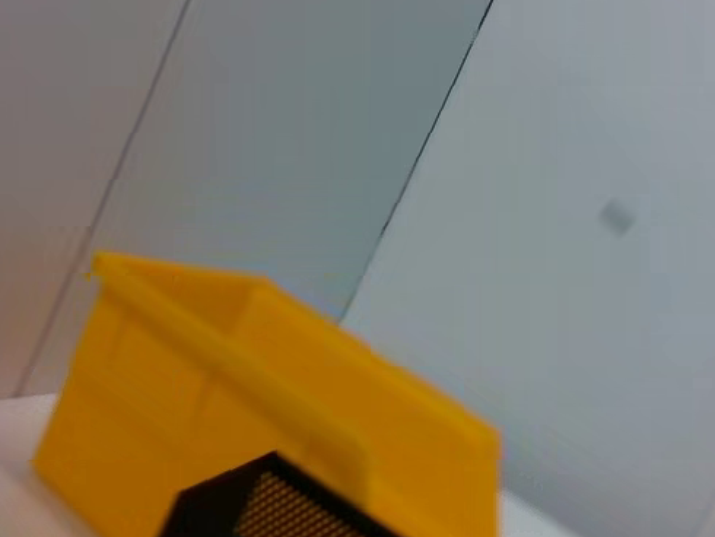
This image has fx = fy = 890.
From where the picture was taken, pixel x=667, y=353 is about 33.5in away.
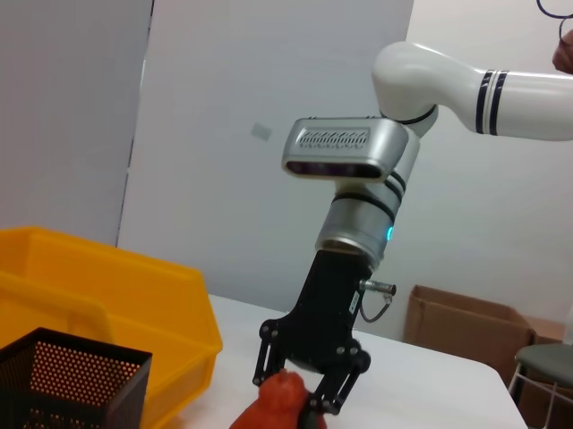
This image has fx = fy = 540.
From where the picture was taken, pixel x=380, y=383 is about 24.7in away.
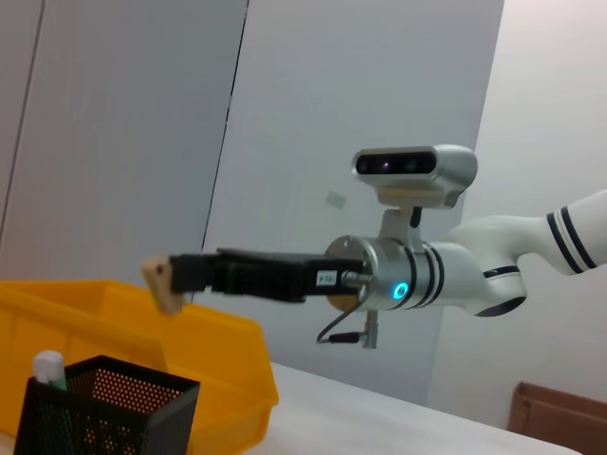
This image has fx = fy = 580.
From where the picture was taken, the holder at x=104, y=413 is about 11.7in away.
